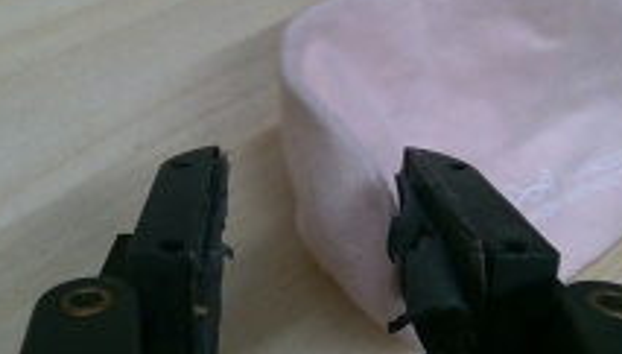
direct distance the spot at pixel [553, 223]–the spot at pixel [407, 59] (centimetres):
5
spatial distance the spot at pixel [121, 352] to the spot at pixel [331, 95] (centimetres):
7
nearest pick (the spot at pixel [173, 288], the spot at pixel [407, 59]):
spot at pixel [173, 288]
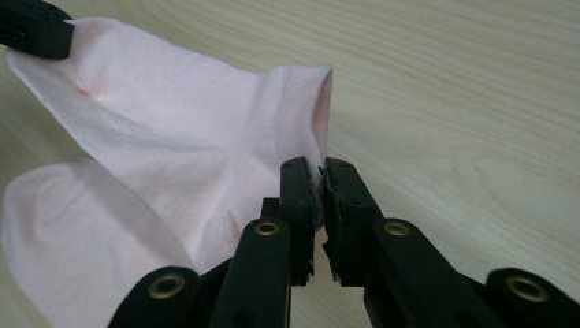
direct distance the spot at pixel [147, 186]–the spot at pixel [69, 215] (centimetres):
10
spatial distance the spot at pixel [277, 81] to the spot at pixel [183, 138] (centimetres):
5
nearest pick (the spot at pixel [282, 81], the spot at pixel [69, 215]):
spot at pixel [282, 81]
